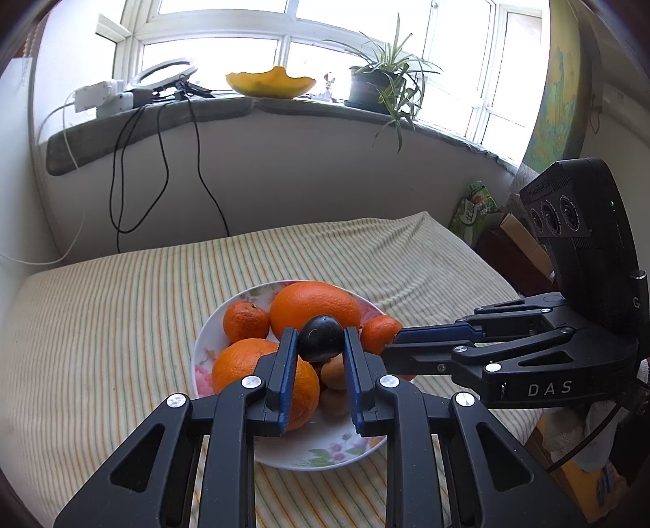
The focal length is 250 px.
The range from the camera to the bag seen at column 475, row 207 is 693 millimetres.
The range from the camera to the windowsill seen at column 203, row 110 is 320 millimetres.
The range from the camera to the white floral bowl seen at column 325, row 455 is 127 millimetres.
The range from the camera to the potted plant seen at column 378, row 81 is 392 millimetres.
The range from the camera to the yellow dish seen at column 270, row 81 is 338 millimetres.
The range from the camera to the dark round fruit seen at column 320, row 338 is 110 millimetres.
